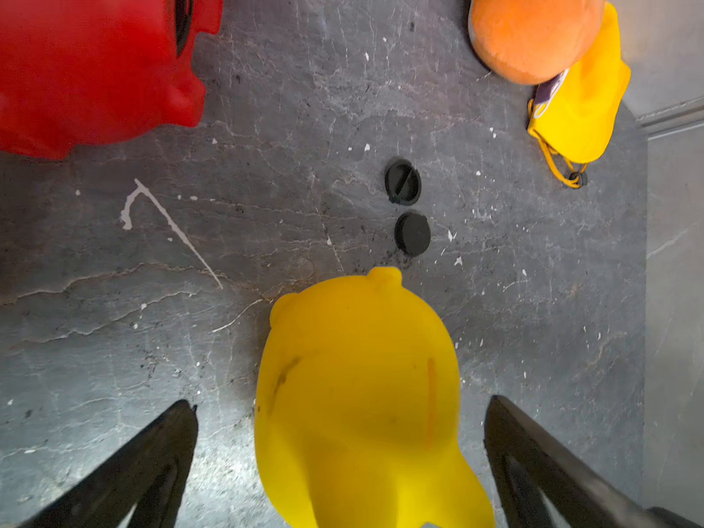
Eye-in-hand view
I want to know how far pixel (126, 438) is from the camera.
14.7 cm
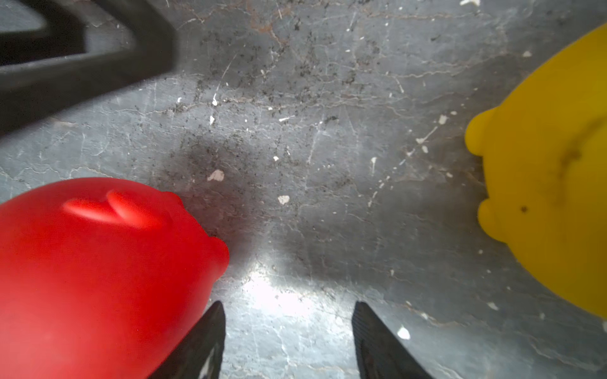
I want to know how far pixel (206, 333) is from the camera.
8.0 cm
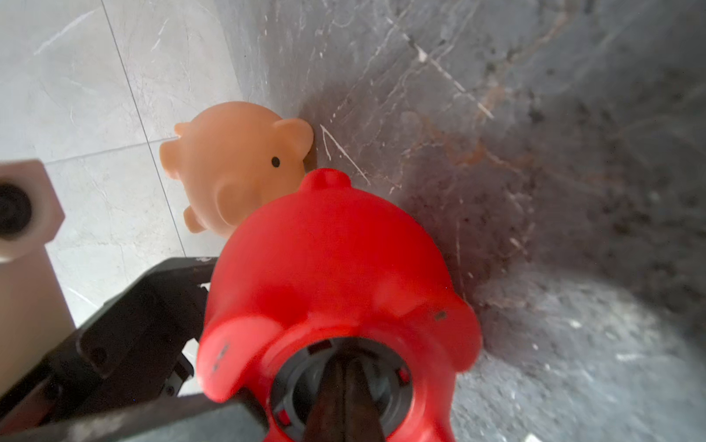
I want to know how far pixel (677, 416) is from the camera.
7.0 cm
